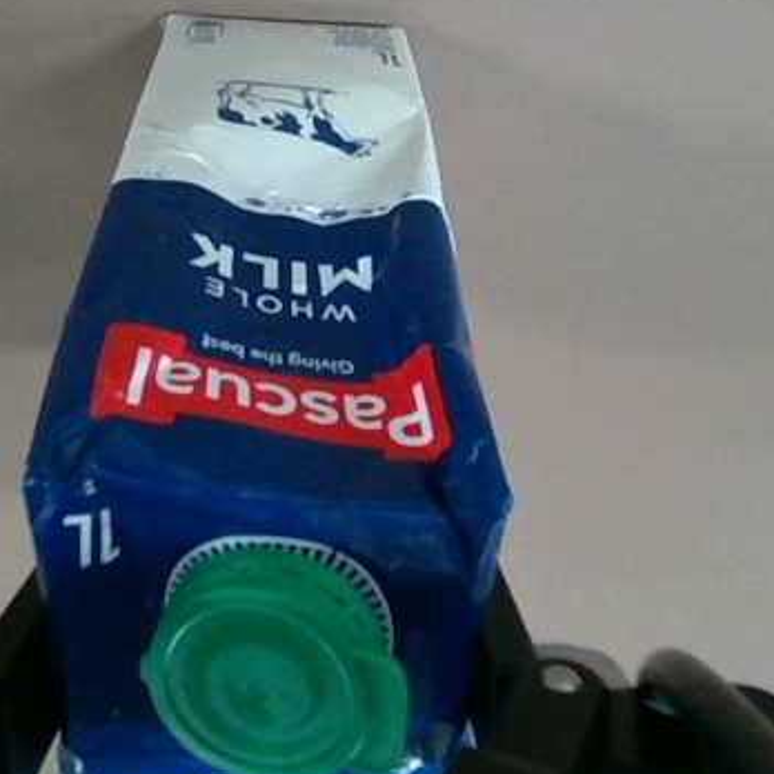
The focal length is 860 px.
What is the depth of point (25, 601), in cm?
13.5
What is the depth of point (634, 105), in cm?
29.0
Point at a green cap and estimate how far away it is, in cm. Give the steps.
Location: (276, 681)
Edges: (160, 619), (405, 724)
Span in the image = sqrt((405 - 160)^2 + (724 - 619)^2) = 267 px
Physical span ≈ 3.5 cm
Depth = focal length * physical span / span in the image = 860 * 3.5 / 267 = 11.3 cm
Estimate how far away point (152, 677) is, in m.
0.11
